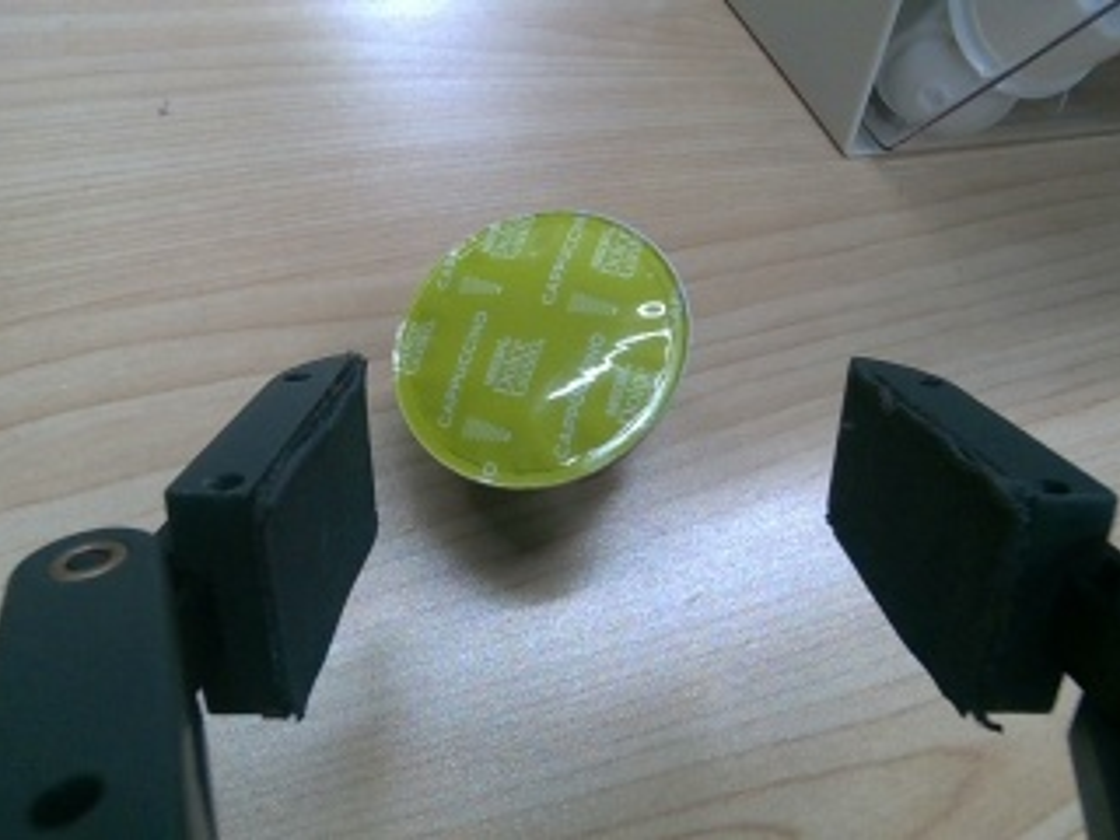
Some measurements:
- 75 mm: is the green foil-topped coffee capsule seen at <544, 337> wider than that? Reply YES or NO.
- NO
